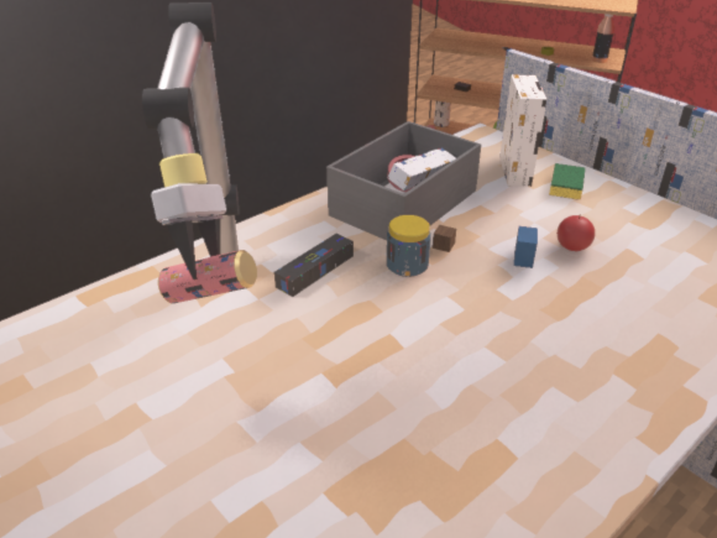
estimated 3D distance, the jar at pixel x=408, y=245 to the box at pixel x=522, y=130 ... 1.5 feet
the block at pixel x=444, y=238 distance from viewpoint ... 4.4 feet
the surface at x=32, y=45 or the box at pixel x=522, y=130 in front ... the surface at x=32, y=45
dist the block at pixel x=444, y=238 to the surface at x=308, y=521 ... 2.2 feet
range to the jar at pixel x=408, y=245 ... 4.0 feet
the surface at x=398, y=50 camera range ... 6.4 feet
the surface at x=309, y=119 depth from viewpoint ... 6.0 feet
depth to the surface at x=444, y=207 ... 4.8 feet
